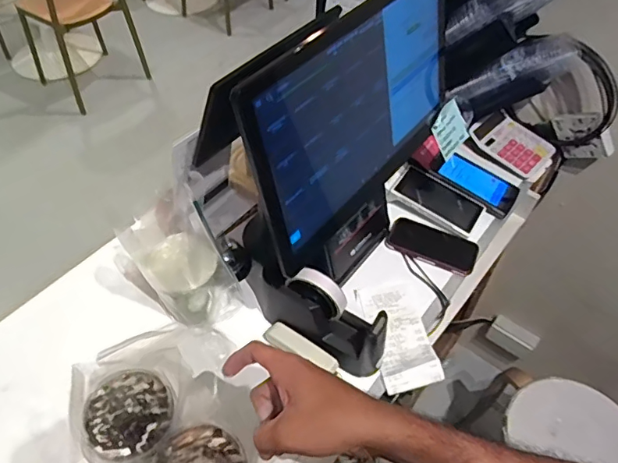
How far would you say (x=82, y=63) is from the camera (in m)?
2.279

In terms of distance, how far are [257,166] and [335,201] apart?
0.492ft

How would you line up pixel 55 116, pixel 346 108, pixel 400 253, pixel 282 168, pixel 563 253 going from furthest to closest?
1. pixel 55 116
2. pixel 563 253
3. pixel 400 253
4. pixel 346 108
5. pixel 282 168

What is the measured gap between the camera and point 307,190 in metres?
0.542

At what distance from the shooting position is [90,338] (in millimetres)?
699

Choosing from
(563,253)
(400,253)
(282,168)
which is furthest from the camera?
(563,253)

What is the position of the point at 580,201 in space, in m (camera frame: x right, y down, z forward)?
(0.549, -0.062, 1.027)

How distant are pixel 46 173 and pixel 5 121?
38.1cm

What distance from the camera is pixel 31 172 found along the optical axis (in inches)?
72.55

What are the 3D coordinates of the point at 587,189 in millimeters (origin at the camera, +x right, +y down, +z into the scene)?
(545, -84, 991)

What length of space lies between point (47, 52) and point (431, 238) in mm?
2053

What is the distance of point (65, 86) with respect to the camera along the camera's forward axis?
7.211 ft

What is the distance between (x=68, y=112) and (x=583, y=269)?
1.972m

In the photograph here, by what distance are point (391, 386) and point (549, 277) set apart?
2.363 feet

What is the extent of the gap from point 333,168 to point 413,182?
594 millimetres

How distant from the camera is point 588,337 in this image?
125.0 cm

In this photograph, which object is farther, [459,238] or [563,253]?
[563,253]

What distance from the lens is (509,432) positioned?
0.991 metres

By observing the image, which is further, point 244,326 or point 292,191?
point 244,326

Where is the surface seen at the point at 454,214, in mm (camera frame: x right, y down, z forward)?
(316, -37, 1093)

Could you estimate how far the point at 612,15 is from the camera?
0.868 meters

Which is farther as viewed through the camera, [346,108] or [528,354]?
[528,354]

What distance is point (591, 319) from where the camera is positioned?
4.006ft
